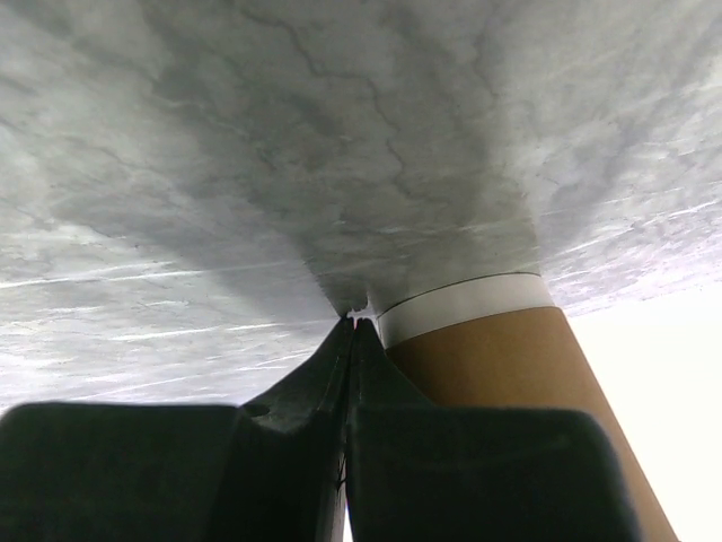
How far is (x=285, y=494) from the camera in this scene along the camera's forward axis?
5.2cm

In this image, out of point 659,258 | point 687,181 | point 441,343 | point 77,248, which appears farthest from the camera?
point 659,258

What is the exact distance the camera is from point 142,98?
4.4cm

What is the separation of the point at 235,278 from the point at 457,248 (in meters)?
0.05

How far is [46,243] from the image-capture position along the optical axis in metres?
0.07

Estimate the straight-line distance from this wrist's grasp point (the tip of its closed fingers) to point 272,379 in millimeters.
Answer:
116

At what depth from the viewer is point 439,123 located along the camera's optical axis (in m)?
0.06

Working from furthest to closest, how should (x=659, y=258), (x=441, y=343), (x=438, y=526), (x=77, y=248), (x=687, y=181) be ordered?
(x=659, y=258) → (x=441, y=343) → (x=687, y=181) → (x=77, y=248) → (x=438, y=526)

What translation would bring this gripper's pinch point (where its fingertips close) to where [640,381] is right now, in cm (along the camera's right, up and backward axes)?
(19.3, -6.0, -15.6)

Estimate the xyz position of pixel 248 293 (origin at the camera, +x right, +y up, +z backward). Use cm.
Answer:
(-2.8, -0.6, -10.4)

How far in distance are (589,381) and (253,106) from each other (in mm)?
120

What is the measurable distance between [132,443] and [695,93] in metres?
0.08

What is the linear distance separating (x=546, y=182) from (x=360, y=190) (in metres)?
0.04

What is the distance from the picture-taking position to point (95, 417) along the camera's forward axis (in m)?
0.03

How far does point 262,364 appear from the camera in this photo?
7.61 inches

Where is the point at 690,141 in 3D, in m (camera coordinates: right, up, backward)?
(0.057, 0.023, -0.078)

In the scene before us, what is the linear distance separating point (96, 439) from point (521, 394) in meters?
0.10

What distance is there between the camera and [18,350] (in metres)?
0.11

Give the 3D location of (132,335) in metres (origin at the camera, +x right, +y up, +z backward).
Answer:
(-0.062, -0.018, -0.116)

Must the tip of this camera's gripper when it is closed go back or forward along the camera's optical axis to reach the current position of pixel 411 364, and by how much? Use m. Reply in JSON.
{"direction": "back", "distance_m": 0.019}

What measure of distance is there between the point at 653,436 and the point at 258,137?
34.1 cm

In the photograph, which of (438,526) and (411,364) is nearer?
(438,526)

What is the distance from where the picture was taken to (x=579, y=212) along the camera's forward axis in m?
0.10

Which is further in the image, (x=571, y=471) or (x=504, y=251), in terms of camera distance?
(x=504, y=251)

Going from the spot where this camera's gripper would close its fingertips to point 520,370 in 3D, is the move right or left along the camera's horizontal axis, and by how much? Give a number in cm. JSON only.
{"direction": "right", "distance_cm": 4.6}

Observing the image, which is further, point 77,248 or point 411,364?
point 411,364

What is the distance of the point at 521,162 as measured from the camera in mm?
73
